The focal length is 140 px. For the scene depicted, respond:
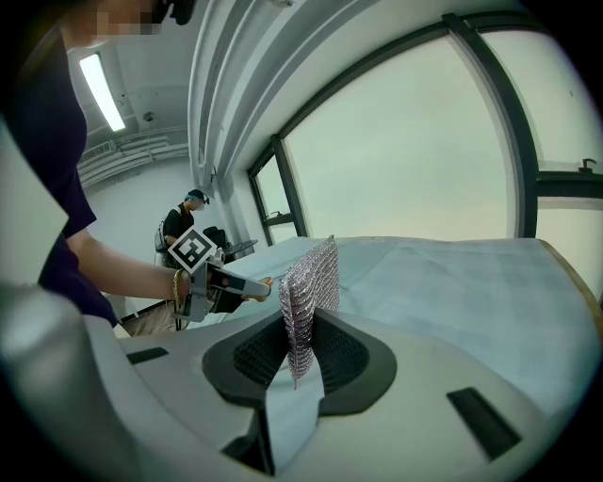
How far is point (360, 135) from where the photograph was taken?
768 millimetres

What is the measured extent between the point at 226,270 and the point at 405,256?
47.4cm

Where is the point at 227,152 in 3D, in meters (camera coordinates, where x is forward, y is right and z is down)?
(1.710, -1.018, -1.223)

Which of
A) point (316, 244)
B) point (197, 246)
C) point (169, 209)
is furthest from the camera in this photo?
point (169, 209)

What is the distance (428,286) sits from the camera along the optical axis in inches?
8.96

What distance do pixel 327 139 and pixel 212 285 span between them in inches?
47.15

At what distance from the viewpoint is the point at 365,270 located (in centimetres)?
37.7

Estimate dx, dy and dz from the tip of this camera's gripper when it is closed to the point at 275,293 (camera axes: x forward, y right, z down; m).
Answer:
(0.285, -0.061, 0.108)

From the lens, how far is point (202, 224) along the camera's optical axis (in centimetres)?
258.2

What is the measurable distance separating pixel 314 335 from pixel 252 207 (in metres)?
2.299

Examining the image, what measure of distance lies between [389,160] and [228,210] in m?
2.738

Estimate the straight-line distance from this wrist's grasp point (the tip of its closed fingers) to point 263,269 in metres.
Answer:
0.525

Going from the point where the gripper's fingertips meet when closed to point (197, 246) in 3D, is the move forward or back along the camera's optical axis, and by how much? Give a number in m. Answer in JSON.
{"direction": "forward", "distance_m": 0.103}

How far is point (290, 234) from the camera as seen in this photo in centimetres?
186.3

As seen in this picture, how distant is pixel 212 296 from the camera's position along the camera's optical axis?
222 mm

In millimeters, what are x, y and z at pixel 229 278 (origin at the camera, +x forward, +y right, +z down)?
(226, -121, 70)

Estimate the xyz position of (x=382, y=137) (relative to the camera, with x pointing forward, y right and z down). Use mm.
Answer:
(669, 500, -598)

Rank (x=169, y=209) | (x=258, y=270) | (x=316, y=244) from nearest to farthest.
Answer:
(x=258, y=270) < (x=316, y=244) < (x=169, y=209)

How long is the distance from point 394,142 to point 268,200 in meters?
1.745

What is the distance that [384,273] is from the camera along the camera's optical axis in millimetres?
332

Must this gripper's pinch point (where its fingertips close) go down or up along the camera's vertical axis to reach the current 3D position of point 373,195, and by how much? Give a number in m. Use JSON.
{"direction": "up", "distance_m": 0.337}

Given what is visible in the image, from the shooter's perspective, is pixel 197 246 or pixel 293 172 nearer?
pixel 197 246

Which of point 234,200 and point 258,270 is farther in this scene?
point 234,200

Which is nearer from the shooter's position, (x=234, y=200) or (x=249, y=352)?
(x=249, y=352)

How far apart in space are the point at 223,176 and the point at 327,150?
2250mm

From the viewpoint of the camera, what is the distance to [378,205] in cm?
86.2

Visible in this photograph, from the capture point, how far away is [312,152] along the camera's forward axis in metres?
1.131
